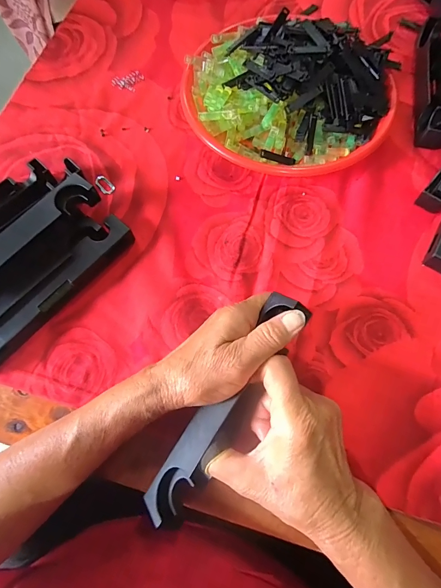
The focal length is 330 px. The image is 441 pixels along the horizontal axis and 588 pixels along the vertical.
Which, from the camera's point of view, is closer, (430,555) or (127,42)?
(430,555)

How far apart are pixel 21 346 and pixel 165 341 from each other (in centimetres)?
14.2

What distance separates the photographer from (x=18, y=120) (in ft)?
1.338

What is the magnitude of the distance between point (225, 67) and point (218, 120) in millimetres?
75

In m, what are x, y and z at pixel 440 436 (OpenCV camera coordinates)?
(0.193, 0.125, 0.299)

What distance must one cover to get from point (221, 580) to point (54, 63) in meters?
0.608

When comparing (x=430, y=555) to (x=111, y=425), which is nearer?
(x=111, y=425)

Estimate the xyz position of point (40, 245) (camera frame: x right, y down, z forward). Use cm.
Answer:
(-17.5, -4.7, 31.2)

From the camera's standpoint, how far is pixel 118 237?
0.335 metres

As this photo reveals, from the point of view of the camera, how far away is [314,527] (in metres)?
0.230

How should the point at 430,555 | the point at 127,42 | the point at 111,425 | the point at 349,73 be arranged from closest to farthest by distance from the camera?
the point at 111,425 → the point at 430,555 → the point at 349,73 → the point at 127,42

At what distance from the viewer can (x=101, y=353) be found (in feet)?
1.047

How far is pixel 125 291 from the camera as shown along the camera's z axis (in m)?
0.338

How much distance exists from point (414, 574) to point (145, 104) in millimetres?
522

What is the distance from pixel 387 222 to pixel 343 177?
0.072 metres

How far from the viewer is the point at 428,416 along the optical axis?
11.98 inches

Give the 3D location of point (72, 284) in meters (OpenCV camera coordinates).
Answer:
(-0.147, -0.010, 0.321)

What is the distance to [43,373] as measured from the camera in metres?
0.313

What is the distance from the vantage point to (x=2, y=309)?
30.3cm

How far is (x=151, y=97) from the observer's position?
1.369 feet

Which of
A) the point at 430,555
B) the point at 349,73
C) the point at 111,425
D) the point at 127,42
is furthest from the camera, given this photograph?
the point at 127,42

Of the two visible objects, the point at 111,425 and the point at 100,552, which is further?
the point at 100,552

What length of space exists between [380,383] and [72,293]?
30.8 cm
